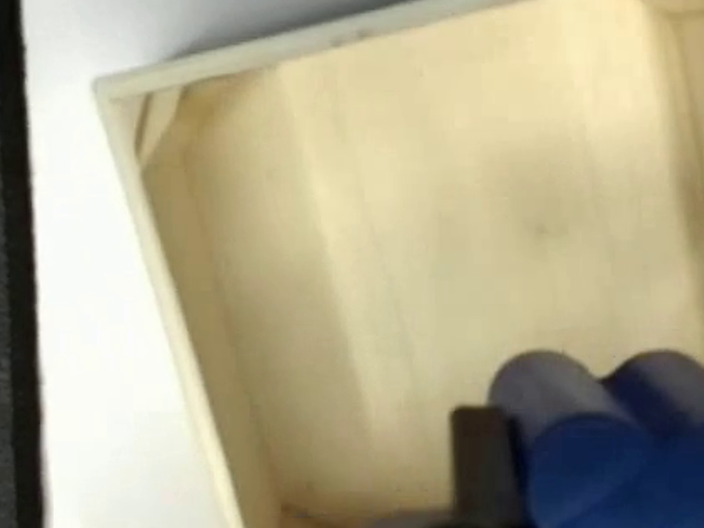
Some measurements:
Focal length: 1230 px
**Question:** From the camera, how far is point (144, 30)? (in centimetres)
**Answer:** Somewhere near 29.4 centimetres.

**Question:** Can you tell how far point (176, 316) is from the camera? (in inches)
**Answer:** Roughly 9.7 inches.

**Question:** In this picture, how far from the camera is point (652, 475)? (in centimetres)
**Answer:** It's about 14.3 centimetres away.

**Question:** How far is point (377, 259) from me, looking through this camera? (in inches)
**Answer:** The depth is 12.0 inches.

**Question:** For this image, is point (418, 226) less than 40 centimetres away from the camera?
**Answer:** yes

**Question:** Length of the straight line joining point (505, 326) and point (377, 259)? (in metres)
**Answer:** About 0.037 metres, straight-line.

